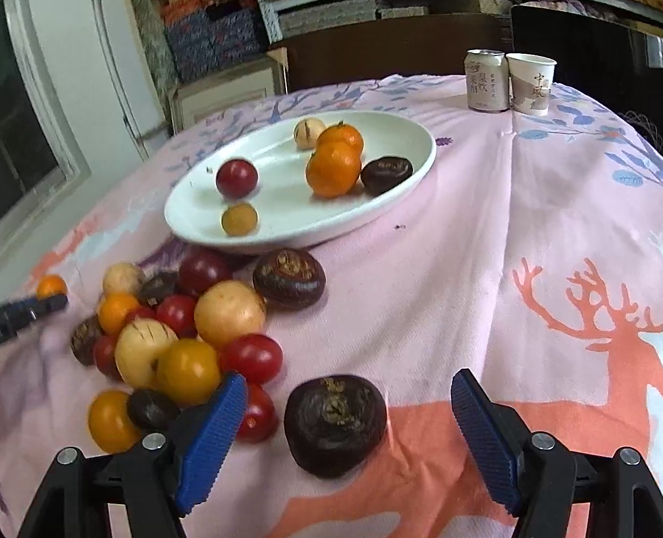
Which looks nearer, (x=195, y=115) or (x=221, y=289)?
(x=221, y=289)

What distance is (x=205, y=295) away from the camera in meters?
0.189

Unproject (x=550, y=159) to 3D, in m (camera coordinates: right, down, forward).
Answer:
(0.213, -0.112, 0.263)

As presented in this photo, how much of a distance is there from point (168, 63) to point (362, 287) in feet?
5.910

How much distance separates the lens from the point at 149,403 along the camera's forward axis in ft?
0.425

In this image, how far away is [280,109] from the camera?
60.0cm

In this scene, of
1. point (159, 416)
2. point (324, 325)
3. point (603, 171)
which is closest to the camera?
point (159, 416)

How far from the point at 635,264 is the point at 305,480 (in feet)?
0.783

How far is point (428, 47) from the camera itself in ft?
3.169

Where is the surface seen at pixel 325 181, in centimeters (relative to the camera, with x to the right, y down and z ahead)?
(-0.5, -6.9, 25.4)

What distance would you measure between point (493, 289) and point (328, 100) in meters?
0.524

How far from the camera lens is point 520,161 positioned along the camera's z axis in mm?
274

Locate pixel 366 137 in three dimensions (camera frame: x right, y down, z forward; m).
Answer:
(0.037, -0.146, 0.346)

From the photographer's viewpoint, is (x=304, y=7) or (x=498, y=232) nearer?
(x=498, y=232)

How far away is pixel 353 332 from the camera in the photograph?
7.06 inches

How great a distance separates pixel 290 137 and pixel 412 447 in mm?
368

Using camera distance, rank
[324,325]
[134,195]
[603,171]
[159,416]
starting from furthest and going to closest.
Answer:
[134,195], [603,171], [324,325], [159,416]

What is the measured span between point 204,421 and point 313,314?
11.9cm

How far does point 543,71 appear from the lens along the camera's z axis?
31.5 cm

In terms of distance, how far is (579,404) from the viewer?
10.8 centimetres

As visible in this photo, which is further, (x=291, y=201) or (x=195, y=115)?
(x=195, y=115)

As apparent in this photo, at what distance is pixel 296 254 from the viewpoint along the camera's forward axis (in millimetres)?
201

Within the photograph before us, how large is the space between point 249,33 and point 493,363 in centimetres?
159.1
